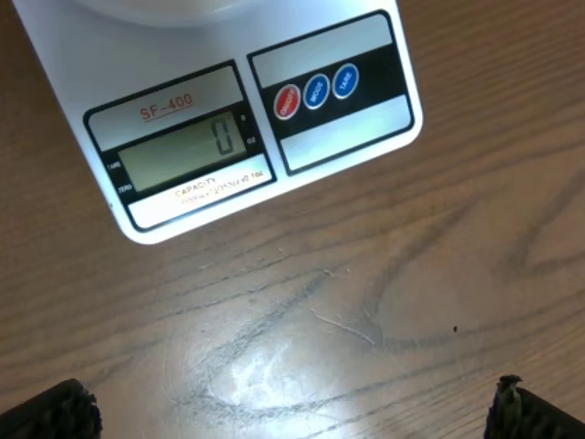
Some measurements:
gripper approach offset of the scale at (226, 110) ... 0.133 metres
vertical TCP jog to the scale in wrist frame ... up by 0.041 metres
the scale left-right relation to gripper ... left
